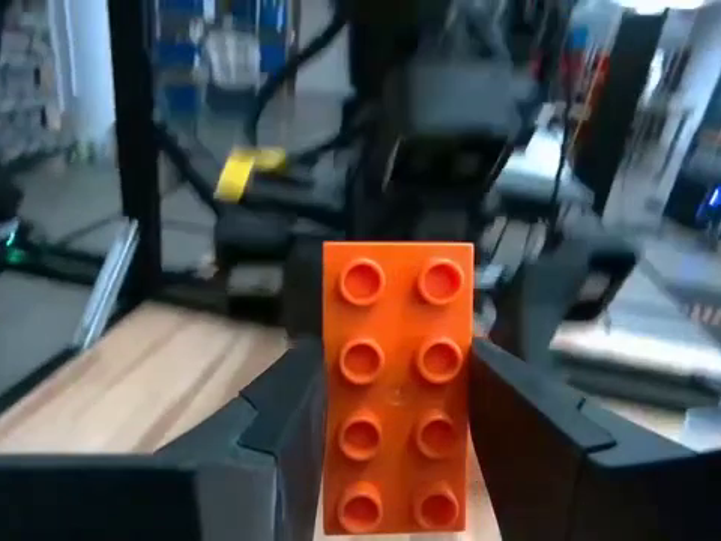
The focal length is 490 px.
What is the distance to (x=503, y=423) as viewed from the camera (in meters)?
0.082

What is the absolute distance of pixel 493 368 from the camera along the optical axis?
8.8 centimetres

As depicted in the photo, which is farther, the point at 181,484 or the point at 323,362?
the point at 323,362

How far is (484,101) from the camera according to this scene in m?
0.182

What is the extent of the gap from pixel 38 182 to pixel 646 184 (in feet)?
15.483

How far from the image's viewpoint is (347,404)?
0.100m

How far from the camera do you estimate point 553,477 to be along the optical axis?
0.067 metres

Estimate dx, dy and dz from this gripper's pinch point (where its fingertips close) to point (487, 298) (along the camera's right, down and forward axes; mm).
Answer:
(48, -7, 114)

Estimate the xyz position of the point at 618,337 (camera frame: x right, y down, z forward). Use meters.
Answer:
(0.348, 0.091, 0.665)

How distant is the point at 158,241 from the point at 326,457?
55.2cm

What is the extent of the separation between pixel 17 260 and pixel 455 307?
2.369 ft

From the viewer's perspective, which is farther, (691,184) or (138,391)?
(691,184)

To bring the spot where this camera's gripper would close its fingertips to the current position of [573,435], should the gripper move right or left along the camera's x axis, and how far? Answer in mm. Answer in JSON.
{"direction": "right", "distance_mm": 18}

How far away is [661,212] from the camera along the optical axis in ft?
13.802

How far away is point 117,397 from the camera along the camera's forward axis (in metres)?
0.459

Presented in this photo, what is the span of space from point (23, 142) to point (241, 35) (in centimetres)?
182.6

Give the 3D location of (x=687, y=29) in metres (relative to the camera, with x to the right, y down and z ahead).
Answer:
(2.603, -1.923, 3.934)

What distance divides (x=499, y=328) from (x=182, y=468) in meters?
0.191

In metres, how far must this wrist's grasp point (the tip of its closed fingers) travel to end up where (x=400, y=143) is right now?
0.101

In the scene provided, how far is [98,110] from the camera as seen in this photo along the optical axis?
366.1cm

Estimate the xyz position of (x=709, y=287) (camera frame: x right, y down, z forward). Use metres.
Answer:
(2.196, 0.109, 3.090)

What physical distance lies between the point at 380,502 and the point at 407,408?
2.0 cm

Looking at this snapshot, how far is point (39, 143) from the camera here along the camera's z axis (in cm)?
331.1

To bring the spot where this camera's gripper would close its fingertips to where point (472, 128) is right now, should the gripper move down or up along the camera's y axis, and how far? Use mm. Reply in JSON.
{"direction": "up", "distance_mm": 71}

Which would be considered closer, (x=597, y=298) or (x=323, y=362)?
(x=323, y=362)

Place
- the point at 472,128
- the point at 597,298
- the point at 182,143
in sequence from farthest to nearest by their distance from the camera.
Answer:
the point at 182,143 > the point at 597,298 > the point at 472,128

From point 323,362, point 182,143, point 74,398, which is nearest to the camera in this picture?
point 323,362
